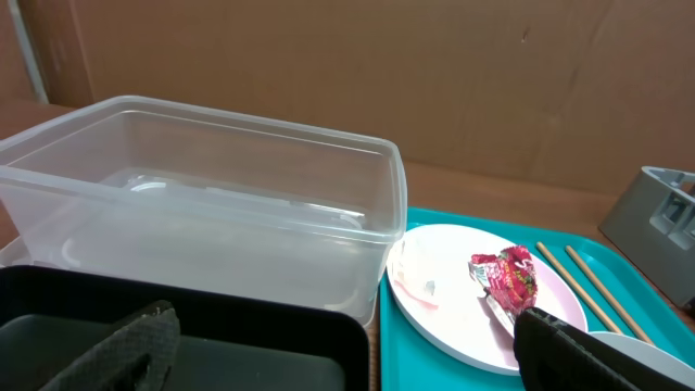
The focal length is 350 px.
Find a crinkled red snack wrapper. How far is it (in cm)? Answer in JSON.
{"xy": [505, 272], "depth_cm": 34.1}
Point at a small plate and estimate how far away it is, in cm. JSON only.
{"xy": [454, 320], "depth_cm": 31.3}
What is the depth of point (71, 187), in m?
0.231
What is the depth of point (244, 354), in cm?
25.7
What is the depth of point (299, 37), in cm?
53.6
